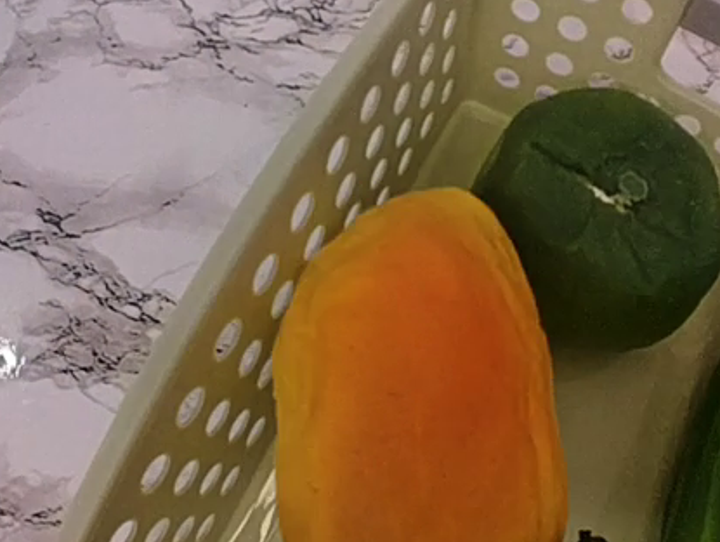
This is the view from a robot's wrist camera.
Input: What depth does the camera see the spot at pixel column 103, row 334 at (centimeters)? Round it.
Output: Roughly 19 centimeters from the viewpoint.
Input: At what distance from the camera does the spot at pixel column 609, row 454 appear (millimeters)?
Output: The depth is 164 millimeters.
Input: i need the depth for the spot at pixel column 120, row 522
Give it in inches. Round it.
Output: 4 inches from the camera.
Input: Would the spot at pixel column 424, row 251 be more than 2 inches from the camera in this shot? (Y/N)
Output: Y.
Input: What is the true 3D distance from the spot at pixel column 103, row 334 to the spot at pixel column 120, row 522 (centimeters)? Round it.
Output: They're about 10 centimeters apart.
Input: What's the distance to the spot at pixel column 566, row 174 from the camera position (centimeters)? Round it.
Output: About 14 centimeters from the camera.
